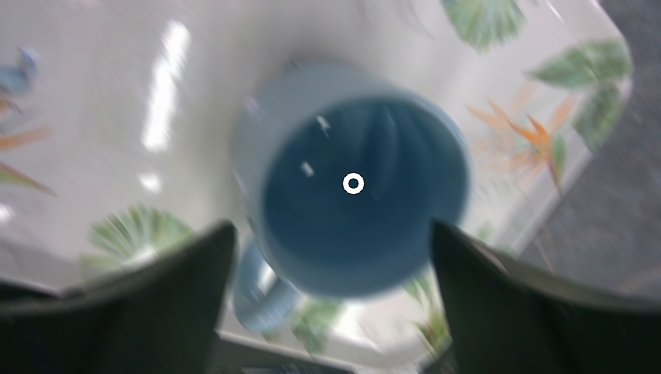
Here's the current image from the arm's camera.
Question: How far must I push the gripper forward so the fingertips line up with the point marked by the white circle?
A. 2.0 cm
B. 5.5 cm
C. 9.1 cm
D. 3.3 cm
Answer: B

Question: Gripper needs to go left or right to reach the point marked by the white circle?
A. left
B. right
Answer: B

